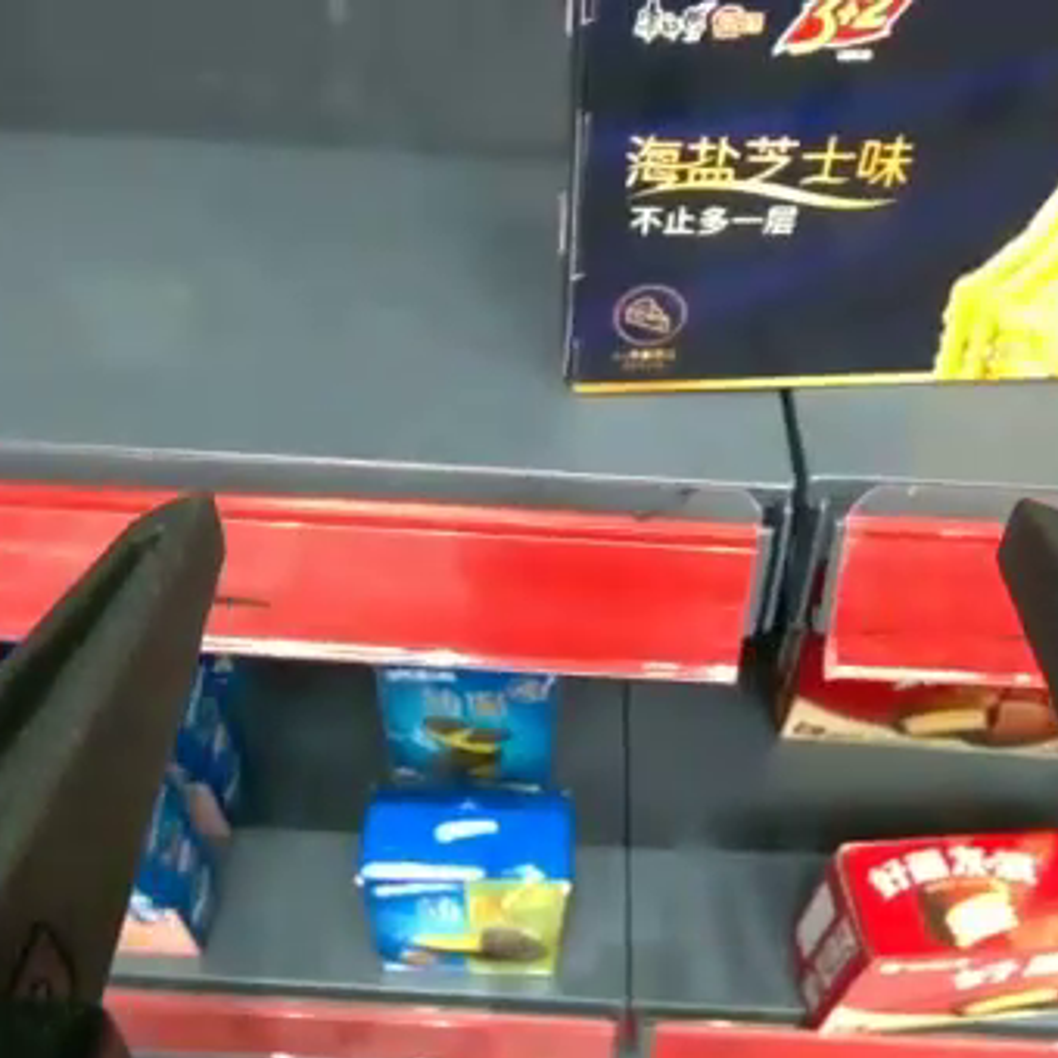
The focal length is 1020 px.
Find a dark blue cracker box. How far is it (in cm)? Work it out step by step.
Pixel: (465, 869)
Edges: (359, 878), (570, 883)
Span in the image = sqrt((570 - 359)^2 + (883 - 878)^2) = 211 px
Actual span: about 9.5 cm
Distance = focal length * actual span / span in the image = 1020 * 9.5 / 211 = 45.9 cm
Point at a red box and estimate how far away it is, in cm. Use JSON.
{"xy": [963, 928], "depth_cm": 46.8}
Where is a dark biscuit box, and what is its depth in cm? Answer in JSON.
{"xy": [913, 188], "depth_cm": 21.6}
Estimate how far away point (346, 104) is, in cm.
33.7
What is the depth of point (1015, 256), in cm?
23.0
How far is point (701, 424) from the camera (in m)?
0.25
